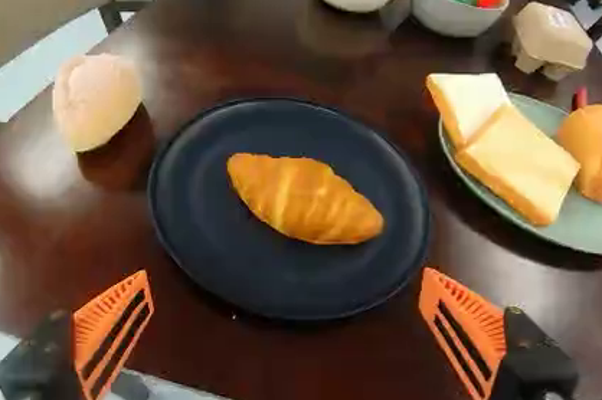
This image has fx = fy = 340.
Judging by eye, the black plate at <277, 276> is 268 millimetres from the camera.
Edge to edge, the croissant at <295, 194> spans 67 millimetres.
The span of the black plate at <277, 276> from edge to edge is 243 millimetres.
From the croissant at <295, 194> to the black plate at <277, 276> it is 66 millimetres.
